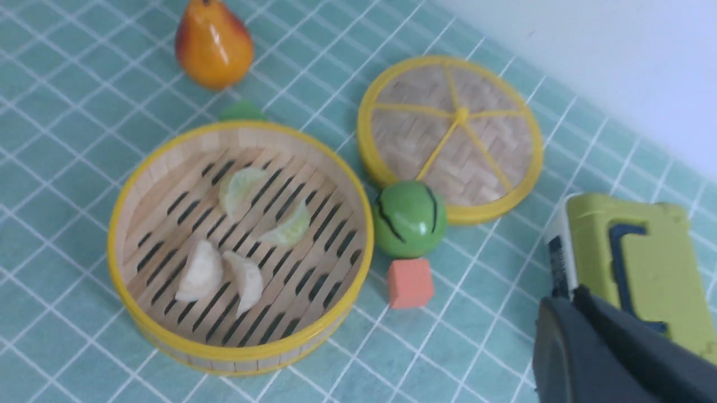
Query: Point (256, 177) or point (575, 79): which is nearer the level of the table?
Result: Point (575, 79)
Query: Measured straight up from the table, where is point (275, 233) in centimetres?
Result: 4.8 centimetres
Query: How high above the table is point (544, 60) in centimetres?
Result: 2.2 centimetres
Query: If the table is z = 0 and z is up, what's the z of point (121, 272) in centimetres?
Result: 6.1 centimetres
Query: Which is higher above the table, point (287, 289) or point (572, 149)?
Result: Point (287, 289)
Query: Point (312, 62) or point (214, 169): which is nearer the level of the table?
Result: Point (312, 62)
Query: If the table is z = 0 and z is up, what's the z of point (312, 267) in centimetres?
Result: 3.0 centimetres
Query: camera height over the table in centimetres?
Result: 47.2 centimetres
